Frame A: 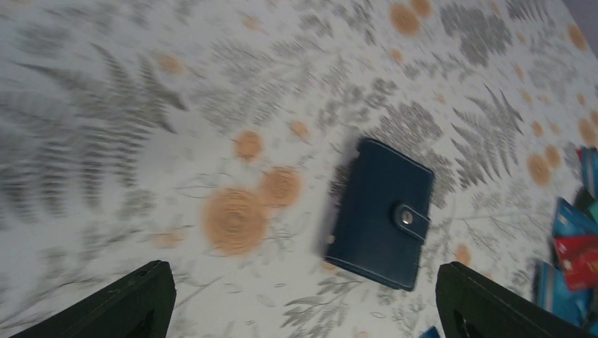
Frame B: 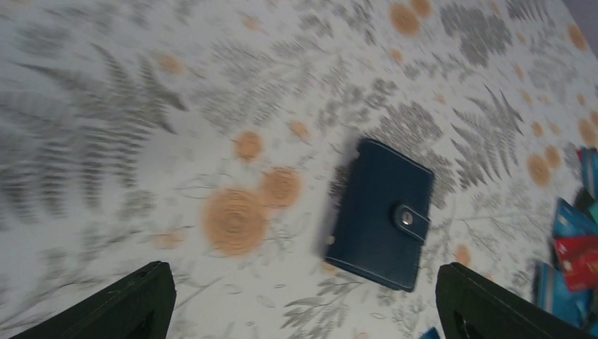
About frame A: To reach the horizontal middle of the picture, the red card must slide left.
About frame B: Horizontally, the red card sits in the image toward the right.
